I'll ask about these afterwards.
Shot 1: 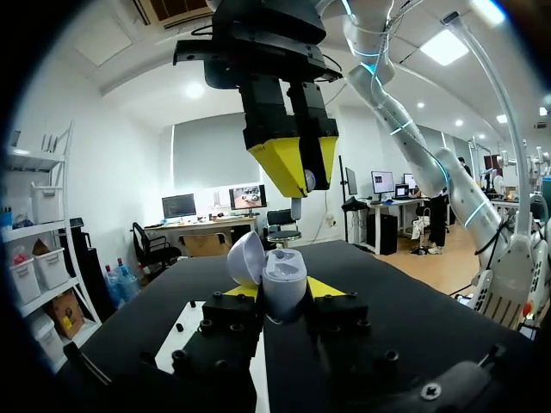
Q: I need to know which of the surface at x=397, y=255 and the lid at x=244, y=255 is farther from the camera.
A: The surface at x=397, y=255.
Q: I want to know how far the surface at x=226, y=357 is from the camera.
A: 0.05 m.
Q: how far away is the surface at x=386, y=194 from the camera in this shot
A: 2.58 m.
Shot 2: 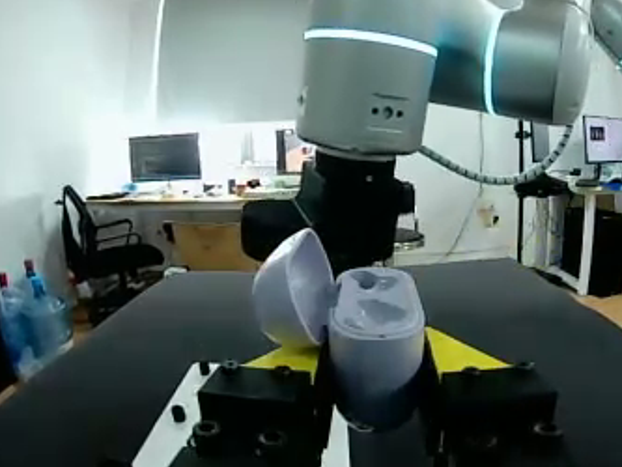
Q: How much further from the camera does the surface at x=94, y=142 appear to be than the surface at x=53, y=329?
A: 1.05 m.
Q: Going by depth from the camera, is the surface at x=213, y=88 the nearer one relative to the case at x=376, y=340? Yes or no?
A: No.
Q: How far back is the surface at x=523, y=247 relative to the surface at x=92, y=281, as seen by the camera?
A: 0.39 m.
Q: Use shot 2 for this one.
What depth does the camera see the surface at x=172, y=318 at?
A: 0.53 m.
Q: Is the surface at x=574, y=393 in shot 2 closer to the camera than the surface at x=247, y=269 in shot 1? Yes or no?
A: No.
